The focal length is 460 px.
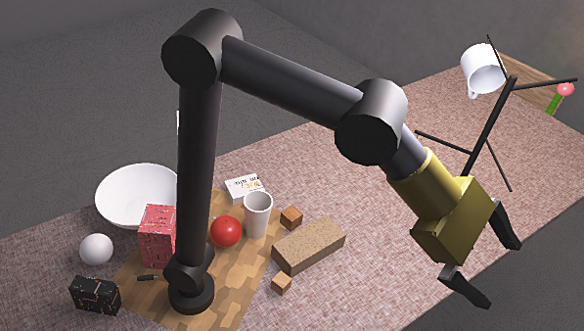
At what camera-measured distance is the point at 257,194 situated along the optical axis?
1.03 meters

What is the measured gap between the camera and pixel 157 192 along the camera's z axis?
1125 millimetres

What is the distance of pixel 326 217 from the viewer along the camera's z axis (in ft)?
3.52

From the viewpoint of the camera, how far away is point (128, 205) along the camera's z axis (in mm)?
1091

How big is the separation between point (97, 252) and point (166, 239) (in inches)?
6.07

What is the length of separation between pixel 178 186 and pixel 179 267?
0.658 ft

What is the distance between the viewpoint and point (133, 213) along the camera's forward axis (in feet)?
3.52

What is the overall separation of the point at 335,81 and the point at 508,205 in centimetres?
91.0

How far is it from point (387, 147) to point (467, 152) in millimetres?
584

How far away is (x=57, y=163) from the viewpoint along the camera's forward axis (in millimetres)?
2464

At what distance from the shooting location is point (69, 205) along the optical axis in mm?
2266

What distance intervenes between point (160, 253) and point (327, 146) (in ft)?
1.94

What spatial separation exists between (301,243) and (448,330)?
4.257 feet

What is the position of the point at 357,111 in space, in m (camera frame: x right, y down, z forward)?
(0.070, -0.058, 0.489)

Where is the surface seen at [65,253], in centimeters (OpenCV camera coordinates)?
(-49.1, 18.9, 98.3)

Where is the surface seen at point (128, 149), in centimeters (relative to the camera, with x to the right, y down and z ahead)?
(-93.4, -9.3, 260.0)

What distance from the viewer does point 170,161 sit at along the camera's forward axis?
8.422ft

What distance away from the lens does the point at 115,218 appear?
1.04 metres
